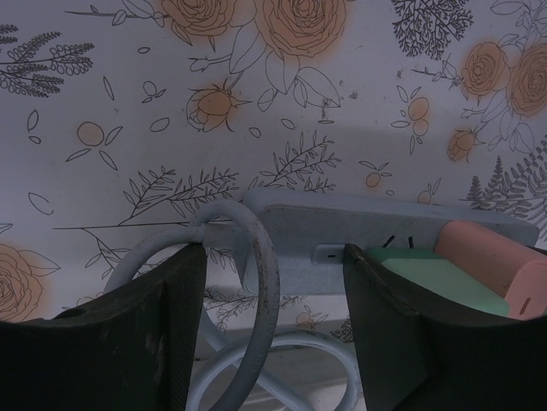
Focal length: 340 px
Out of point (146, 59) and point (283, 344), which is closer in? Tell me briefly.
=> Should be point (146, 59).
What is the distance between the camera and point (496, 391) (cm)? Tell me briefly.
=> 4.8cm or so.
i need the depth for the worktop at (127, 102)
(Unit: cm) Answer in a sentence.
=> It's roughly 12.8cm from the lens.
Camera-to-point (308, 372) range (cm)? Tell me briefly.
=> Depth: 18.8cm.
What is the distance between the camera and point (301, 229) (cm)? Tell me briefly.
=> Somewhere near 14.1cm.
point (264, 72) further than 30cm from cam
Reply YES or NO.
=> NO.
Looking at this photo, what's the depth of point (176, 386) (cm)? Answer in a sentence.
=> It's 10.3cm away.
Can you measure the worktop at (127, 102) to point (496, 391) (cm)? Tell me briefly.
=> Around 13.6cm, point to point.
